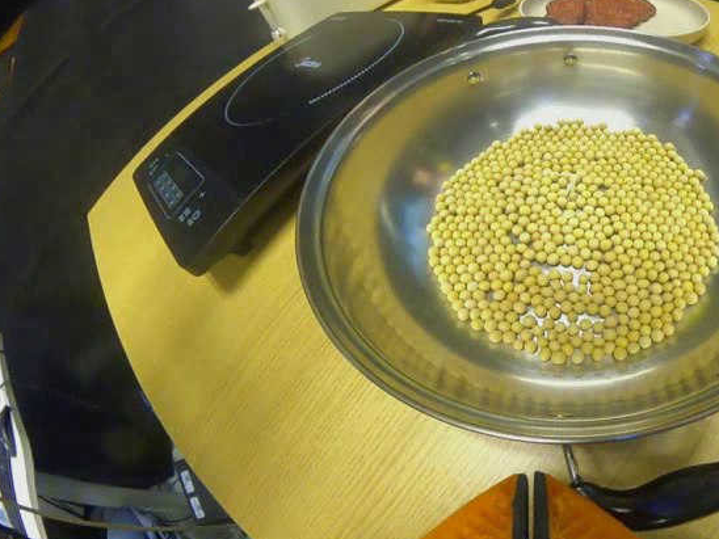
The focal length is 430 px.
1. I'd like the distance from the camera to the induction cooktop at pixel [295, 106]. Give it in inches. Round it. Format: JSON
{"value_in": 13}
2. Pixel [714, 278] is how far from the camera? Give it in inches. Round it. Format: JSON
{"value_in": 6}
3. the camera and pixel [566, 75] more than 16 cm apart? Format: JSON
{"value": true}
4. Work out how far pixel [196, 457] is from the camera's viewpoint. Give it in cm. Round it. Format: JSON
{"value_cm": 27}
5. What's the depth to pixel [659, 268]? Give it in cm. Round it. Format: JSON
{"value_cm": 17}
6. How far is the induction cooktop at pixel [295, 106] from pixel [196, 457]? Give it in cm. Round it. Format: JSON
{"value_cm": 31}
